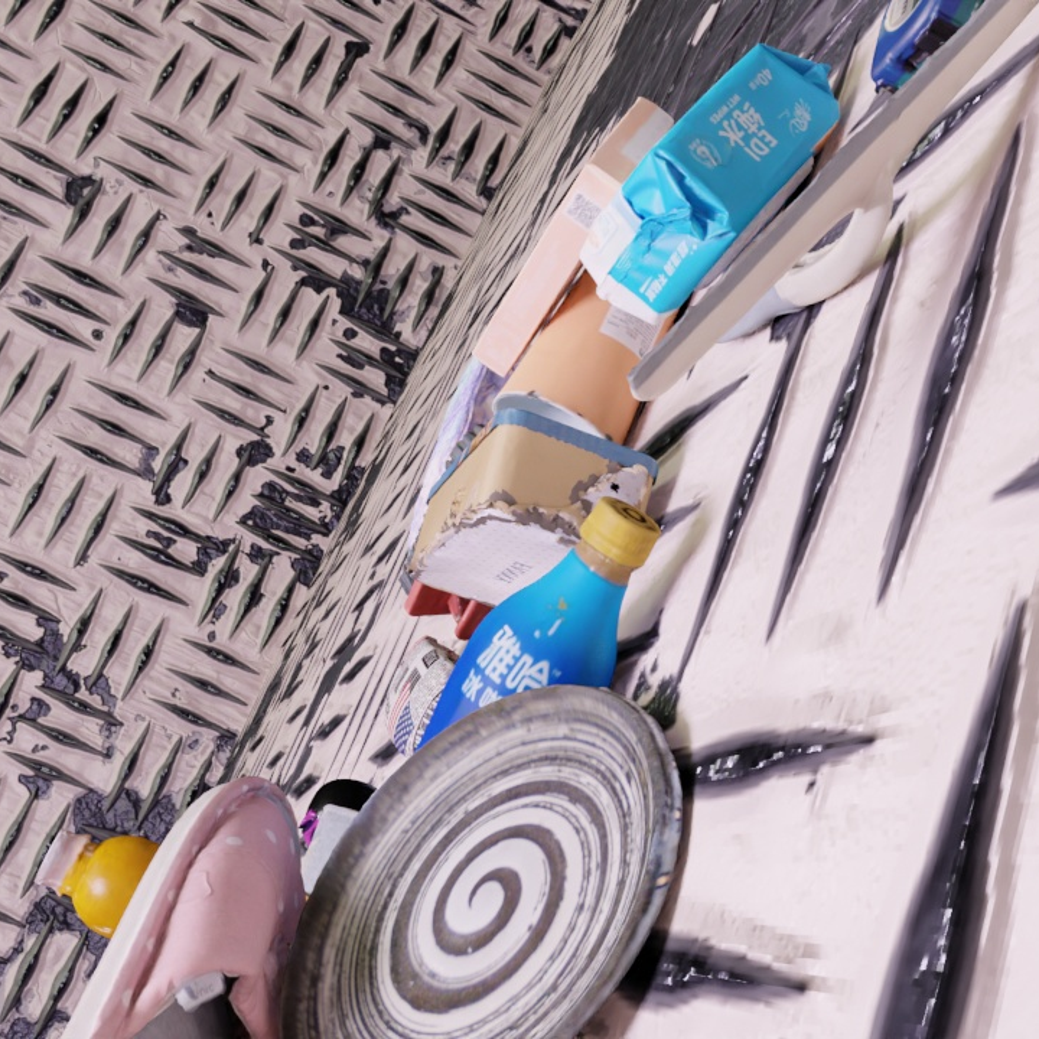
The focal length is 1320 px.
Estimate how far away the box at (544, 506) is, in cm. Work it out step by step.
Opposite edges: (473, 445), (645, 508)
True size ≈ 9.6 cm
Size in the image = √((645 - 473)² + (508 - 445)²) = 183 px
Distance from the camera = focal length · true size / size in the image = 1320 · 9.6 / 183 = 69.2 cm
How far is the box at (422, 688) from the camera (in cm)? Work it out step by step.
Opposite edges: (445, 644), (396, 752)
True size ≈ 7.4 cm
Size in the image = √((445 - 396)² + (752 - 644)²) = 119 px
Distance from the camera = focal length · true size / size in the image = 1320 · 7.4 / 119 = 82.1 cm
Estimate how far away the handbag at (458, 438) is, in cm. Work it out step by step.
Opposite edges: (487, 366), (407, 551)
True size ≈ 15.0 cm
Size in the image = √((487 - 407)² + (551 - 366)²) = 202 px
Distance from the camera = focal length · true size / size in the image = 1320 · 15.0 / 202 = 98.0 cm
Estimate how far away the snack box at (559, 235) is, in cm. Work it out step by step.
Opposite edges: (653, 103), (487, 369)
True size ≈ 17.8 cm
Size in the image = √((653 - 487)² + (369 - 103)²) = 314 px
Distance from the camera = focal length · true size / size in the image = 1320 · 17.8 / 314 = 74.8 cm
